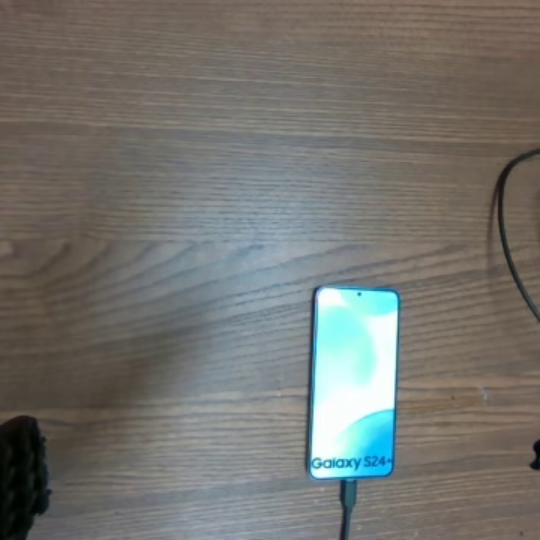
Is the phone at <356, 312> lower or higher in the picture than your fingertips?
higher

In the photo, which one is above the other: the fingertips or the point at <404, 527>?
the fingertips

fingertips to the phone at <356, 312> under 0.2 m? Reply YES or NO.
NO

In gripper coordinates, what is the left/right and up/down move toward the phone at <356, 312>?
0.062 m right, 0.138 m down

